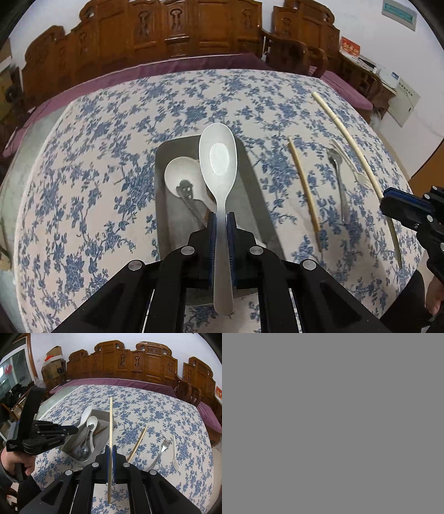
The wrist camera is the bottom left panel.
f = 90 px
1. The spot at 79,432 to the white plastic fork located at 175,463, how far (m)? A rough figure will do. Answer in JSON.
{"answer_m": 0.38}
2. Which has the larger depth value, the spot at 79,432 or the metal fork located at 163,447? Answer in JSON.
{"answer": "spot at 79,432"}
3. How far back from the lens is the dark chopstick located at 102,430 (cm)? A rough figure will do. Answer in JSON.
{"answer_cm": 34}
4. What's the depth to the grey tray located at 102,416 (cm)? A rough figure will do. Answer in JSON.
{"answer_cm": 36}
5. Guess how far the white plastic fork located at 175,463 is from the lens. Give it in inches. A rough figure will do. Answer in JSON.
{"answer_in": 8}
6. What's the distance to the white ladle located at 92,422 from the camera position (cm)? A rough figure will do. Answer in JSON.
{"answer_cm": 34}
